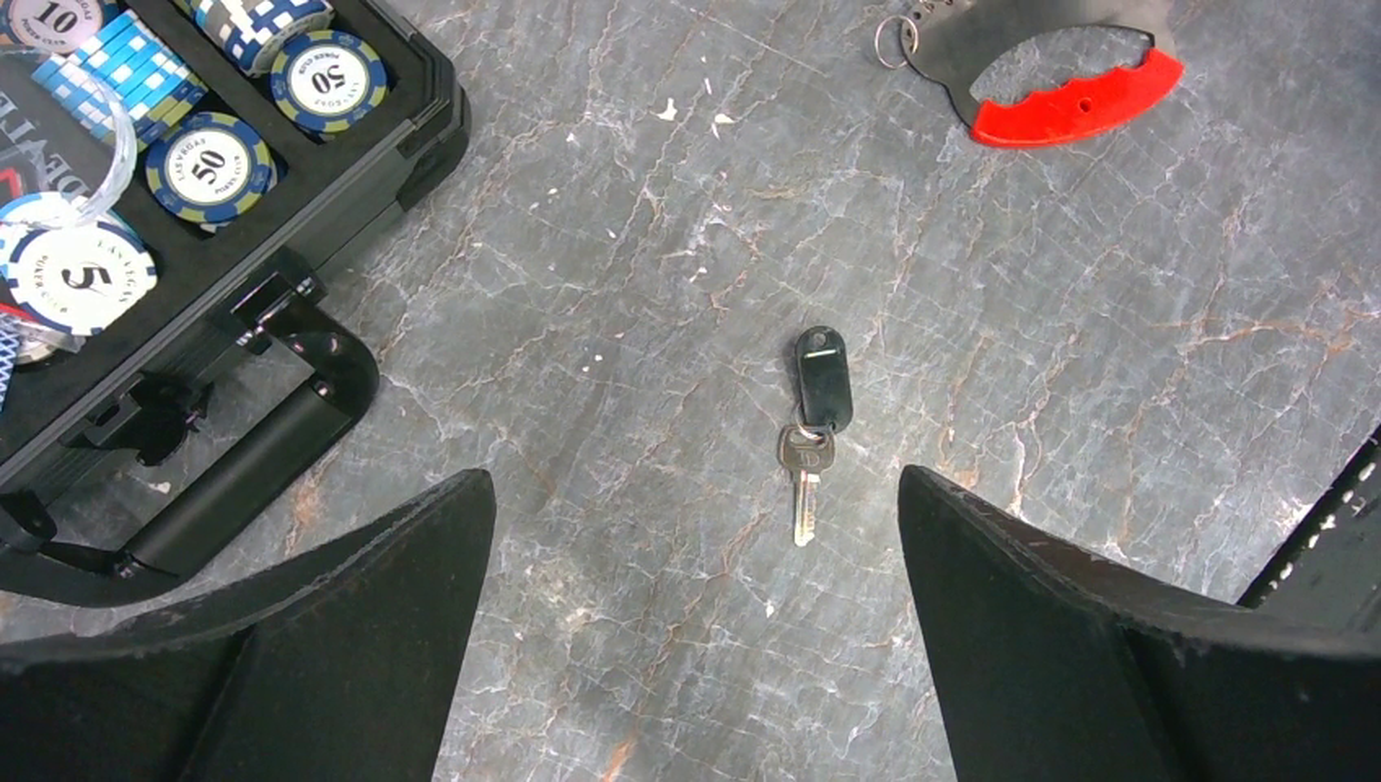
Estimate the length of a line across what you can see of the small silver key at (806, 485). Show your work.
Actual size ≈ 5.0 cm
Opposite edges: (806, 427), (806, 543)
Apparent size = 543 − 427 = 116 px
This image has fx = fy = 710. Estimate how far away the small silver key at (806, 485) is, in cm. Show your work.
Depth = focal length × actual size ÷ apparent size = 710 × 5.0 ÷ 116 = 30.6 cm
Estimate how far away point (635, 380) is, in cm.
30.9
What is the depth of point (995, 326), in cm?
32.8
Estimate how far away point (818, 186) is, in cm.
32.6
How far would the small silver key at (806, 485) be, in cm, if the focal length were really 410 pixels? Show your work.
Depth = focal length × actual size ÷ apparent size = 410 × 5.0 ÷ 116 = 17.7 cm
